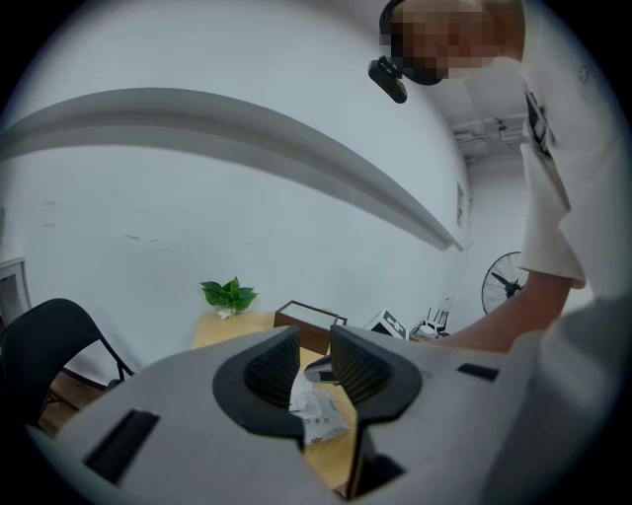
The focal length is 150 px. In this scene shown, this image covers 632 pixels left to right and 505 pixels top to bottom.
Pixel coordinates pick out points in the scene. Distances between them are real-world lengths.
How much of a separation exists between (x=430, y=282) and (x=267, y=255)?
1849 millimetres

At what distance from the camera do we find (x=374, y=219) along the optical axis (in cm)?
88.0

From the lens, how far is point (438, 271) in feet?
5.378

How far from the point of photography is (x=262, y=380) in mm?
64

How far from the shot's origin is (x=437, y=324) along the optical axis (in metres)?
1.431

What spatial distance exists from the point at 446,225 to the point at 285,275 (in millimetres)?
1617

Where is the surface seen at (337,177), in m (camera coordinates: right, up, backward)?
(0.107, 0.384, -0.712)

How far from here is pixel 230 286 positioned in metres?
0.505

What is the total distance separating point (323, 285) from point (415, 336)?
1.500 m

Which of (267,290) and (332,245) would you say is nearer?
(267,290)

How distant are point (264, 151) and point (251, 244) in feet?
1.285

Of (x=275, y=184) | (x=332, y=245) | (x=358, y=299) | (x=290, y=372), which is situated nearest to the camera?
(x=290, y=372)

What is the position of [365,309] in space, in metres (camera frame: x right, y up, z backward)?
(0.342, -0.399, -0.966)

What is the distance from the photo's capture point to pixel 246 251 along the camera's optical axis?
564 mm

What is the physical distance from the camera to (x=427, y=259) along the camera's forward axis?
1.366 meters

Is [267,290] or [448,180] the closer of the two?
[267,290]

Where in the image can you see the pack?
[317, 415]

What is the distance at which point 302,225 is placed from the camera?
66.3 cm
